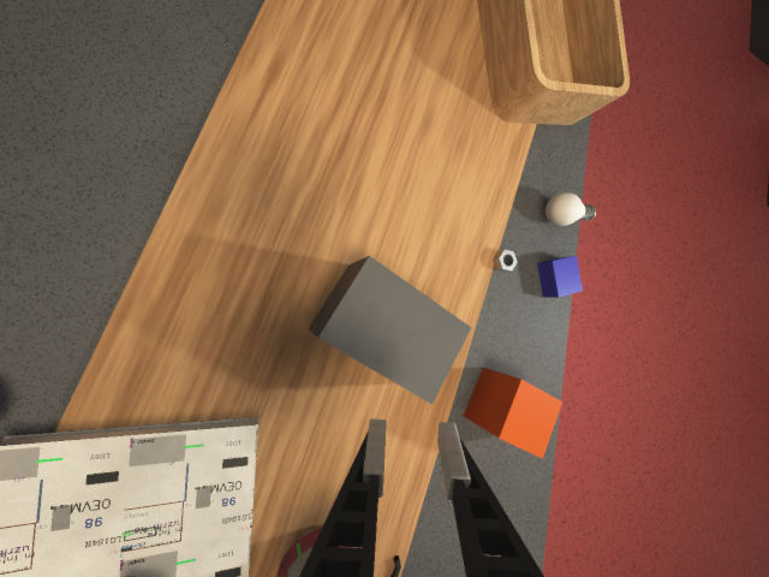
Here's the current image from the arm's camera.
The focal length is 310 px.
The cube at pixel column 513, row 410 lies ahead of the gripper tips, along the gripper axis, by 10.9cm.
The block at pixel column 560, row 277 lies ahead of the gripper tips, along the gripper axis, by 20.0cm.
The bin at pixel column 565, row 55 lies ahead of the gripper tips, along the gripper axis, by 29.3cm.
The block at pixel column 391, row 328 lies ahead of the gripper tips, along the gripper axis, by 7.9cm.
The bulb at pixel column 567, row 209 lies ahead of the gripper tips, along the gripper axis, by 21.0cm.
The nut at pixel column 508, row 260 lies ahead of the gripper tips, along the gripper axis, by 19.7cm.
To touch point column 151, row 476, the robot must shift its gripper 16.1cm left, 7.0cm down and 3.9cm forward.
